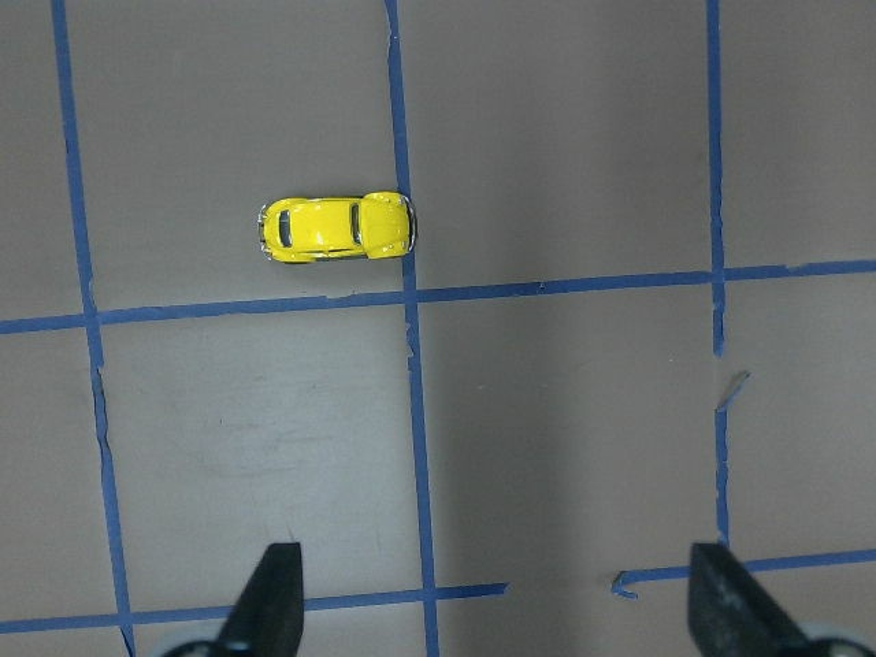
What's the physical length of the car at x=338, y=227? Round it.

0.11 meters

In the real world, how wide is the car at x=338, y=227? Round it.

0.04 meters

